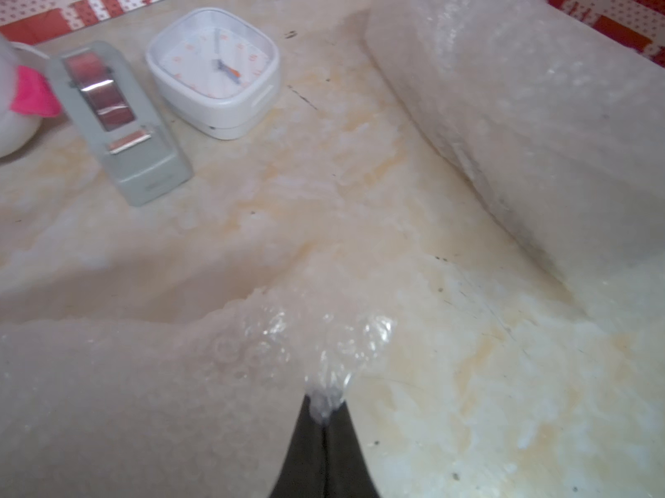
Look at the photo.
**distance from camera to the spot at <445, 453>? A rough figure will do. Reply in plain English.**
I'd estimate 6 inches.

**distance from camera to the spot at <423, 214>? A rough figure will do. Reply in plain English.**
I'd estimate 9 inches.

**distance from camera to the spot at <614, 191>? A rough figure will do. Reply in plain English.**
I'd estimate 6 inches.

**distance from camera to the spot at <537, 291>? A rough figure will do. Reply in plain English.**
I'd estimate 8 inches.

**distance from camera to the spot at <581, 256>? A rough figure will do. Reply in plain English.**
I'd estimate 7 inches.

**distance from camera to the spot at <98, 47>? A rough figure will do. Reply in plain English.**
I'd estimate 7 inches.

